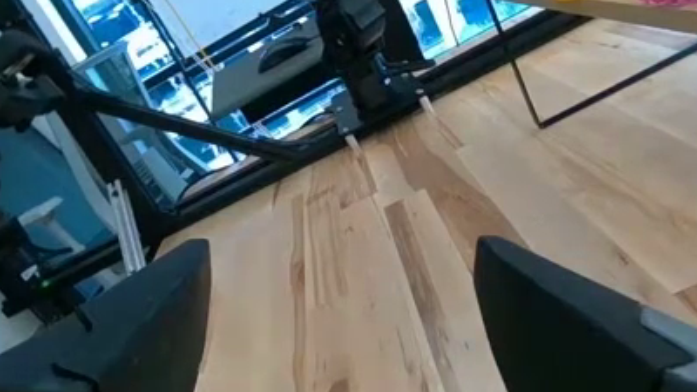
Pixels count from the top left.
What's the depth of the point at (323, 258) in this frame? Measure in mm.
532 mm.
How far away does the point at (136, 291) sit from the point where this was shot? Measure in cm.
7.8 cm.
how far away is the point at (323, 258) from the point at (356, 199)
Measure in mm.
102 mm.
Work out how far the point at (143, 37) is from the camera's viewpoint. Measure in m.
3.372 m.
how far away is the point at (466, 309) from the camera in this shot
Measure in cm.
38.5 cm.
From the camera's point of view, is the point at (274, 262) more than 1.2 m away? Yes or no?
No.
